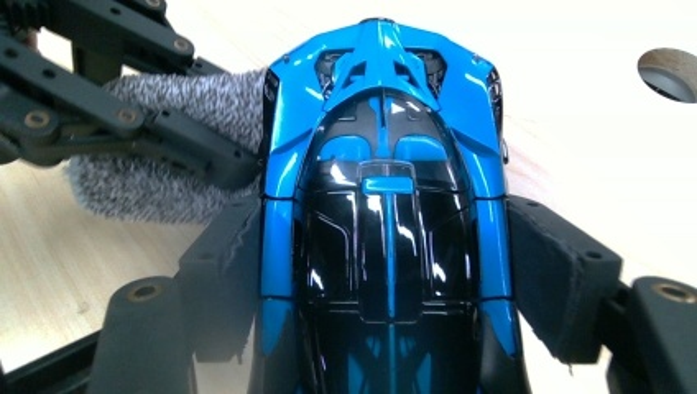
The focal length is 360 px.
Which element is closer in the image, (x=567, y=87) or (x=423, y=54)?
(x=423, y=54)

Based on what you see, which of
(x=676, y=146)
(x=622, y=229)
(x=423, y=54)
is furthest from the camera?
(x=676, y=146)

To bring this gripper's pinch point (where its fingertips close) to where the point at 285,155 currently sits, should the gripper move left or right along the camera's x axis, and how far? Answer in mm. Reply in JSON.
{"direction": "left", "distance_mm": 23}

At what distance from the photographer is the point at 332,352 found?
73 mm

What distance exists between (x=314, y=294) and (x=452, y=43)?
7.2 cm

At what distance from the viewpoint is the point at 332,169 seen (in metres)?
0.079

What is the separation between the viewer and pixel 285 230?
0.078 m

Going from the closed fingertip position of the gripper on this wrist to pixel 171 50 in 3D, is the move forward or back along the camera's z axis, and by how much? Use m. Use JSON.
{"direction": "forward", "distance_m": 0.022}

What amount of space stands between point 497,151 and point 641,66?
26.0 centimetres

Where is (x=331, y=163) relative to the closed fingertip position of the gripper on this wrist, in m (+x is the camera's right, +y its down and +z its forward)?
(-0.013, -0.014, -0.032)

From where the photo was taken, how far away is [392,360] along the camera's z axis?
7.0 cm

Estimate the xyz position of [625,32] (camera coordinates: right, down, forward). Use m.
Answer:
(0.200, -0.119, 0.256)

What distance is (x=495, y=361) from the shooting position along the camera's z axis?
2.81 inches

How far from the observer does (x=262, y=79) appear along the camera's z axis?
126 millimetres

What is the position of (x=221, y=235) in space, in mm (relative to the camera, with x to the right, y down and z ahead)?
(-24, 8, 69)

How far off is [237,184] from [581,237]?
110 mm

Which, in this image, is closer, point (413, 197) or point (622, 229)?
point (413, 197)

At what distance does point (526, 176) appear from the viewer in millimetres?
209

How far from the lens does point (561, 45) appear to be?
252 mm

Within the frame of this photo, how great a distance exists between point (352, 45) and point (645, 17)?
0.947 ft

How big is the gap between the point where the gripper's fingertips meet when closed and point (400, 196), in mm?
39

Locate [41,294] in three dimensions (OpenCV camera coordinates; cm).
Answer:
(-16.3, 5.2, 18.9)

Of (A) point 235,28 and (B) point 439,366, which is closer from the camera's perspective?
(B) point 439,366

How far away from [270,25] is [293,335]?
25.7cm

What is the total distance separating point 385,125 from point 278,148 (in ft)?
0.084

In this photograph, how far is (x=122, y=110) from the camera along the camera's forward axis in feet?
0.373

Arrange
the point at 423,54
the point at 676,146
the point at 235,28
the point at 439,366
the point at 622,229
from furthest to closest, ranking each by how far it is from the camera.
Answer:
the point at 235,28, the point at 676,146, the point at 622,229, the point at 423,54, the point at 439,366
